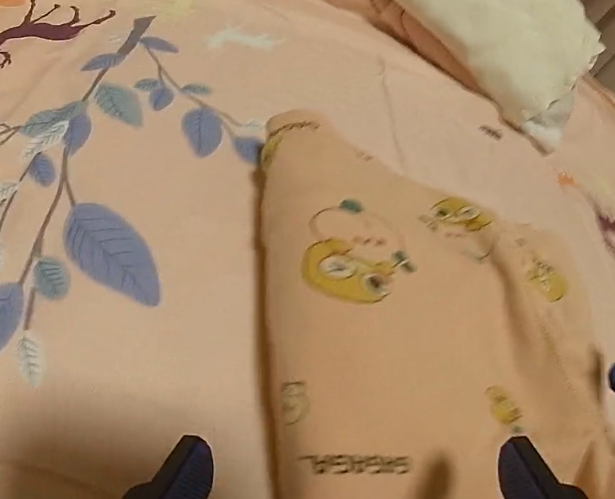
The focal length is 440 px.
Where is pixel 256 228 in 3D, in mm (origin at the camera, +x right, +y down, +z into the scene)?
(-23, -10, 199)

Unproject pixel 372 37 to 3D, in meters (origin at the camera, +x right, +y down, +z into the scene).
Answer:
(0.064, -0.239, 0.443)

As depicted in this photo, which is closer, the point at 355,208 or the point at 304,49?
the point at 355,208

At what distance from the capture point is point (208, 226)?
7.45 inches

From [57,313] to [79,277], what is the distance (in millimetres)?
18

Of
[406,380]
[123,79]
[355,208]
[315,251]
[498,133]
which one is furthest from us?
[498,133]

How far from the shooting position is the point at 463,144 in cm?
36.3

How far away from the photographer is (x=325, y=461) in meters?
0.118

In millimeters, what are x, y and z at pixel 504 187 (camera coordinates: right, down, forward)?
(167, -59, 348)

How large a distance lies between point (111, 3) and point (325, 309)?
1.055ft

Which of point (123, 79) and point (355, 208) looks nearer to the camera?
point (355, 208)

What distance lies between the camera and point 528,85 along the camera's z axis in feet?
1.416

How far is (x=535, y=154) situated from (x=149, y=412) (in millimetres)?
469

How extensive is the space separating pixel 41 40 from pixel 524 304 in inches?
13.44

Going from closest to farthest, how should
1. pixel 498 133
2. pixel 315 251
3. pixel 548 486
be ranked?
pixel 548 486 → pixel 315 251 → pixel 498 133

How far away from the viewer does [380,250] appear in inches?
6.89

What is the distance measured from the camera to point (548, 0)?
0.435 meters

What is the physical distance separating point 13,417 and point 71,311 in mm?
44

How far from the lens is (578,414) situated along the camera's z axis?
0.155 metres

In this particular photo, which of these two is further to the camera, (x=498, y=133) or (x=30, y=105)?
(x=498, y=133)

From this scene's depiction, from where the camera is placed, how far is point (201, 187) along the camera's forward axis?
20.3 centimetres

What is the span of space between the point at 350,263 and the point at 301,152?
0.222ft

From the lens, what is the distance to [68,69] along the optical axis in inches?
8.96
